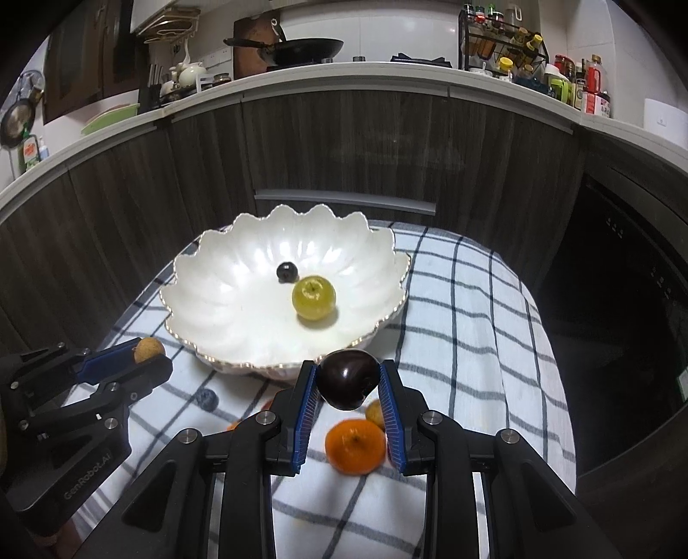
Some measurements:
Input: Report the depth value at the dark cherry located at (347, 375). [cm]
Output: 10.7 cm
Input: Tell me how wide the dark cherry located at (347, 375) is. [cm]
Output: 2.5 cm
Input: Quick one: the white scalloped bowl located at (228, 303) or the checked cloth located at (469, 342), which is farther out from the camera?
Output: The white scalloped bowl
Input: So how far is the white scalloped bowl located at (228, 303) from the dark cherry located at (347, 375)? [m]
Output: 0.263 m
